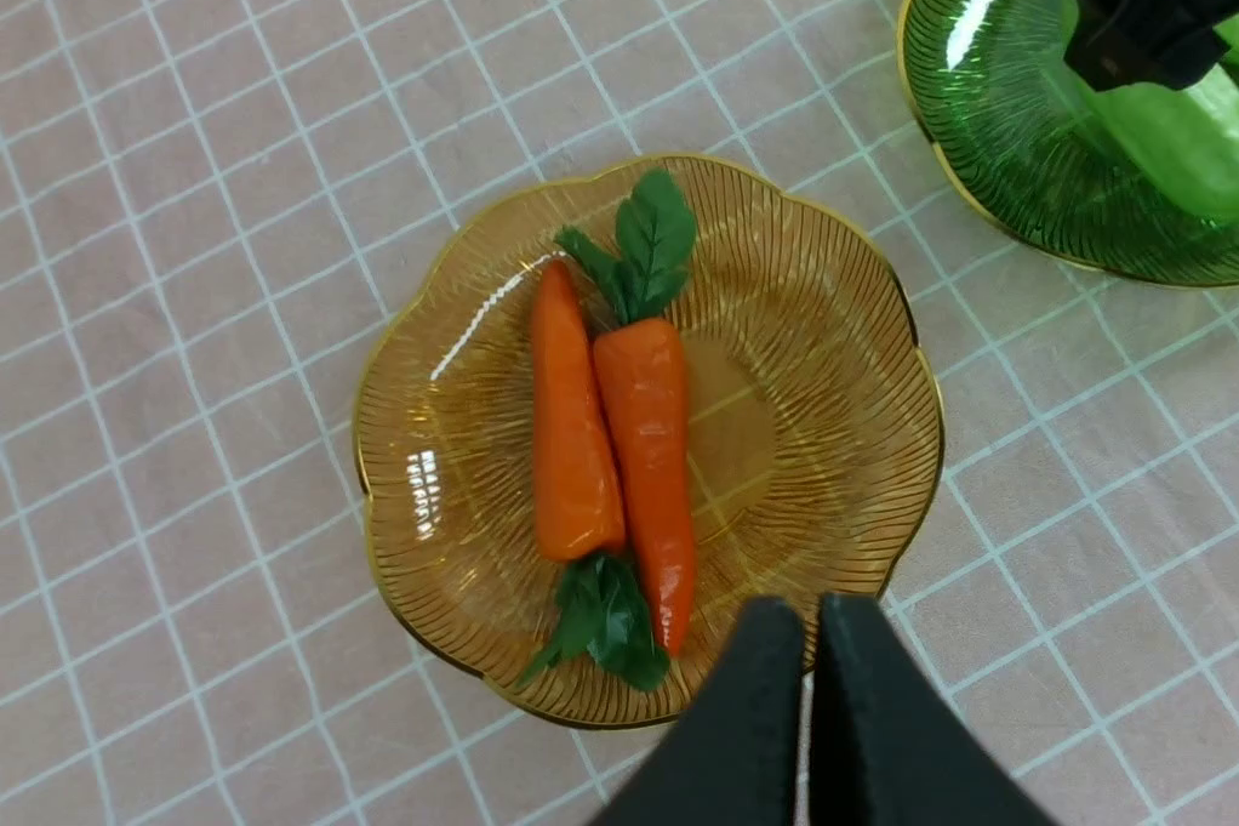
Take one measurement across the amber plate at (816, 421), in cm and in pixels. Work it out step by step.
Real size ≈ 24.7 cm
Edge pixels: (366, 537), (917, 339)
Size in the image = √((917 - 366)² + (537 - 339)²) = 585 px
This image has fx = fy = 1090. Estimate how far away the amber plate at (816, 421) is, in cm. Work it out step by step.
Depth = focal length × real size / size in the image = 1090 × 24.7 / 585 = 46.0 cm
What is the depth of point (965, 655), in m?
0.457
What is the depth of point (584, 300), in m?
0.501
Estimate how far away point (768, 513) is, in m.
0.481
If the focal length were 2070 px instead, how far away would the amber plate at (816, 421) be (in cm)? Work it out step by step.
Depth = focal length × real size / size in the image = 2070 × 24.7 / 585 = 87.4 cm
